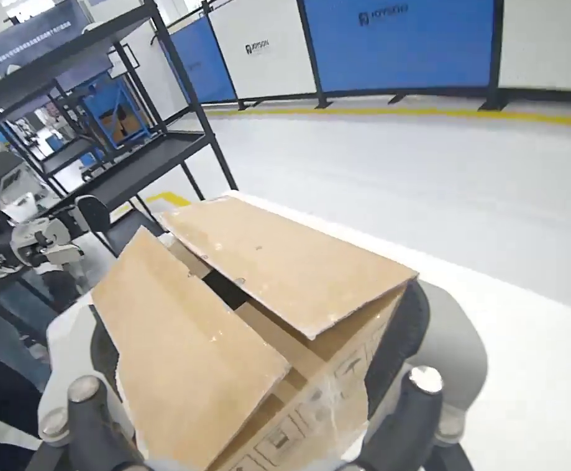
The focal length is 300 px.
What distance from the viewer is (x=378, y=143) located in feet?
7.138

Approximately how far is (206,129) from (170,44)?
9.42 inches

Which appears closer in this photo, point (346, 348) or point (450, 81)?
point (346, 348)

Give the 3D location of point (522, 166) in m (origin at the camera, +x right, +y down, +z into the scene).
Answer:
(1.163, -0.329, 1.573)

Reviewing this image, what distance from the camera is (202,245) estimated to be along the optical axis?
0.320m

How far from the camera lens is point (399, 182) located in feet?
5.729

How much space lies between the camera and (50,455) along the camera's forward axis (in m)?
0.064

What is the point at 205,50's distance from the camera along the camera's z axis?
3544 mm

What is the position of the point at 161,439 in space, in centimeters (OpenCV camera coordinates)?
(-9.1, 15.0, 19.5)

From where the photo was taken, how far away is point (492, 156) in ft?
5.611

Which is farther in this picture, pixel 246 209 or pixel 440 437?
pixel 246 209

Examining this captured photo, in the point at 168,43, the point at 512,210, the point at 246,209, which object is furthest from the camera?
the point at 512,210

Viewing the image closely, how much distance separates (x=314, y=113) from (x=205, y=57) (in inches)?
63.58

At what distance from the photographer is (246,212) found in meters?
0.390

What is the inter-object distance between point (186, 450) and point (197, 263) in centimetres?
20.9

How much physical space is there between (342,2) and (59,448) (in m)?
2.908

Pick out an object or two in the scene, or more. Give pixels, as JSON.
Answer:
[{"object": "box", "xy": [243, 292]}]

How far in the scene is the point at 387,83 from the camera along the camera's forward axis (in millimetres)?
2545
